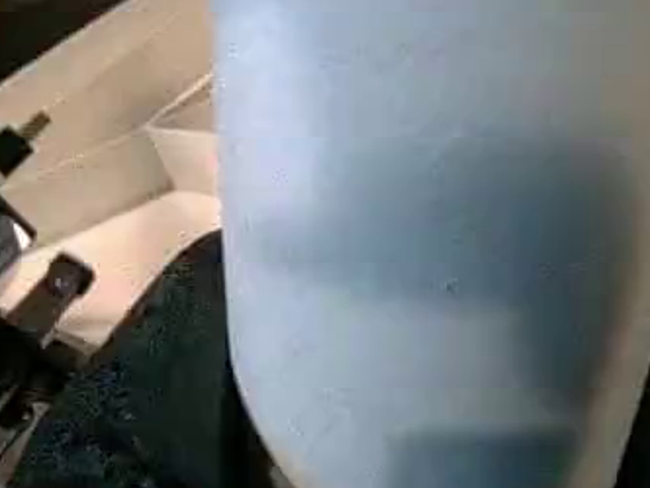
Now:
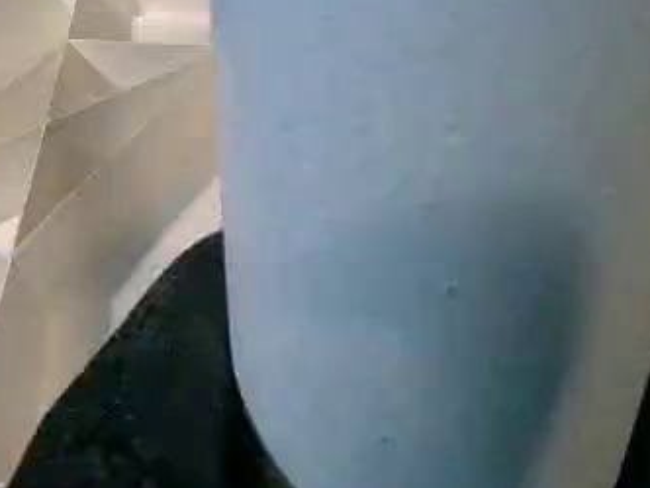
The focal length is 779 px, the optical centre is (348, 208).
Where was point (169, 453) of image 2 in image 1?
on the gripper
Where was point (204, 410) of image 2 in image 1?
on the gripper
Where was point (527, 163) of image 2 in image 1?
out of view
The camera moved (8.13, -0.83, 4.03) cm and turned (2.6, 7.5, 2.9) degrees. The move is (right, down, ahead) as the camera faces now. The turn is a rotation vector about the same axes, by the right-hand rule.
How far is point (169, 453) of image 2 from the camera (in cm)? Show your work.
Same point in image 1: it moves with the camera, so can't triangulate
Estimated depth ≈ 6.1 cm
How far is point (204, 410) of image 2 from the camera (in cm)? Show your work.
Same point in image 1: it moves with the camera, so can't triangulate
Estimated depth ≈ 6.6 cm
